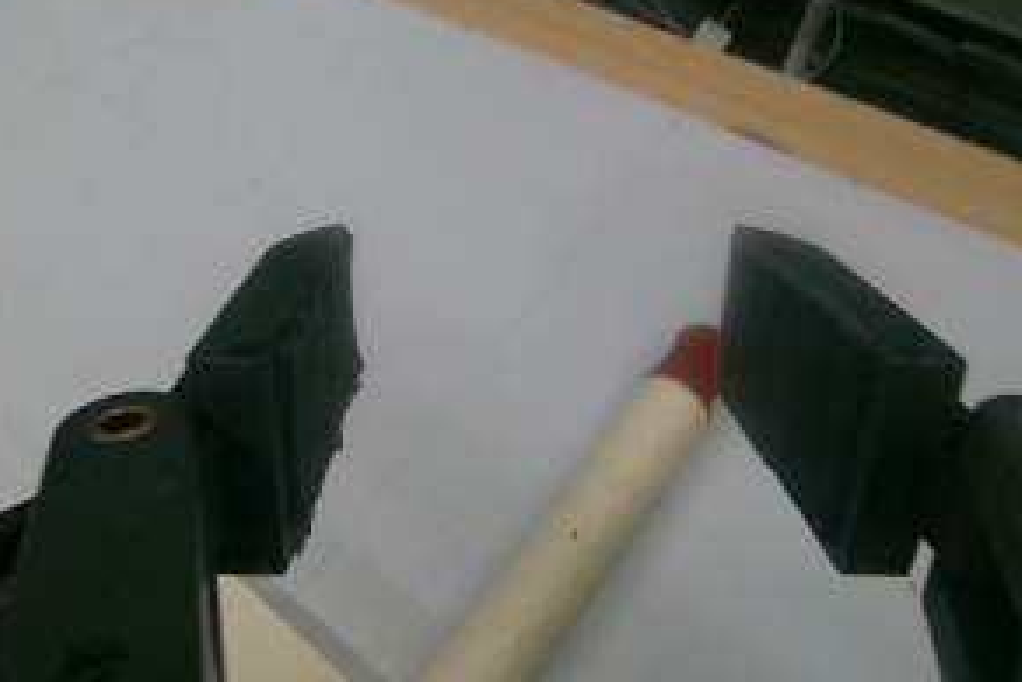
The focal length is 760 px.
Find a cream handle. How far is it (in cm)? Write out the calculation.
Position in the image: (579, 526)
Edges: (557, 495), (627, 547)
Span in pixels = sqrt((627 - 557)**2 + (547 - 495)**2) = 87 px
Physical span ~ 2.2 cm
Distance = focal length * physical span / span in pixels = 760 * 2.2 / 87 = 19.2 cm
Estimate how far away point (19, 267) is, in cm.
26.3
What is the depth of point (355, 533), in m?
0.207
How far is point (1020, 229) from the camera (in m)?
0.340
